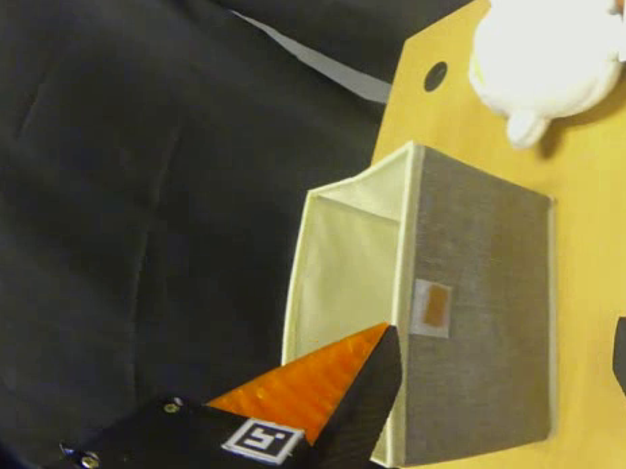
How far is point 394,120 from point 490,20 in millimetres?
400

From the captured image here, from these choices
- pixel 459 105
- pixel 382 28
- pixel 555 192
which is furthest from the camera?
pixel 382 28

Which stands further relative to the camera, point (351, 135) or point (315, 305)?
point (351, 135)

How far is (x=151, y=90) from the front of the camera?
38.08 inches

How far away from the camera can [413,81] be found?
0.729 m

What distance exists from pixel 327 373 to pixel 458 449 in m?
0.202

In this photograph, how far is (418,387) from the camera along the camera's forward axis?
26.1 centimetres

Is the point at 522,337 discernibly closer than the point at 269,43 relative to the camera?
Yes

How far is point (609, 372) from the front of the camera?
28.0 centimetres

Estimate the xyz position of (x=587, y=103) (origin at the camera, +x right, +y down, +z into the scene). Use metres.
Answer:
(0.230, -0.128, 0.307)

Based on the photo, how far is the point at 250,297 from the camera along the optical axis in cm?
108.8

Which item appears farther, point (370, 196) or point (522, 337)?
point (370, 196)

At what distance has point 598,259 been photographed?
0.312m

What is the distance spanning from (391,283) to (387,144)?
35.1 centimetres

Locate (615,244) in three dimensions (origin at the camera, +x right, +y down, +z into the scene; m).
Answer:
(0.240, 0.018, 0.298)

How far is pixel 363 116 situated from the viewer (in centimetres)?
114.1

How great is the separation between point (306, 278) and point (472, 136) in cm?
28.9

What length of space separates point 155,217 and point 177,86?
34.1 cm

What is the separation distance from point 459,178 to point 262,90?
2.790 ft

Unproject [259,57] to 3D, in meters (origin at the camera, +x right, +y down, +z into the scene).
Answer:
(-0.164, -0.484, 1.037)

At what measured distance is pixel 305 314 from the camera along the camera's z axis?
443 millimetres

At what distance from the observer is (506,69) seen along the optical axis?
33.8 cm

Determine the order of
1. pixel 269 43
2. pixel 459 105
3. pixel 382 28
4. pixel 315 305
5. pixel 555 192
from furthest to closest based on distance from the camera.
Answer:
pixel 269 43
pixel 382 28
pixel 459 105
pixel 315 305
pixel 555 192
